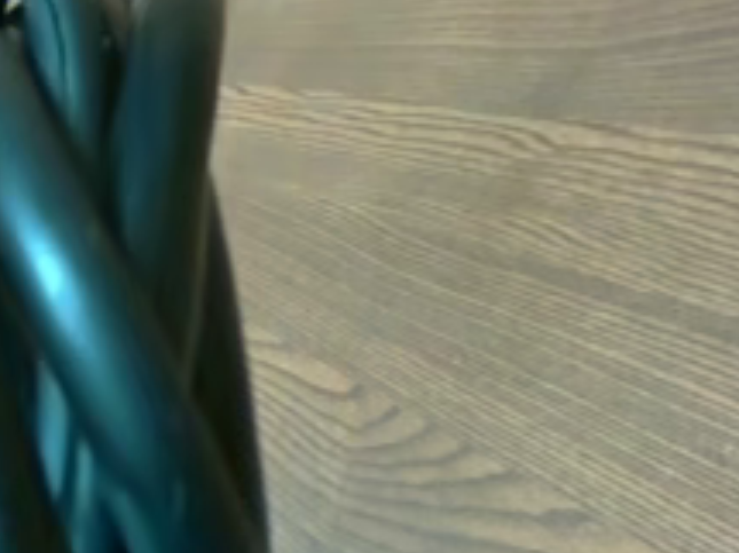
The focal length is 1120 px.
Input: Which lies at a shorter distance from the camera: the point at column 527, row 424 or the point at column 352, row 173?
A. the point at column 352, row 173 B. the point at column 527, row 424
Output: B
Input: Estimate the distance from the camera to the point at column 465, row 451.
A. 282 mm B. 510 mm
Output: B
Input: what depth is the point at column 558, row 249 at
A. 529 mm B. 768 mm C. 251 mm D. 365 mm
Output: A
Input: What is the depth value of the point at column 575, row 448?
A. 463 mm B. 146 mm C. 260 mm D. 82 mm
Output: A
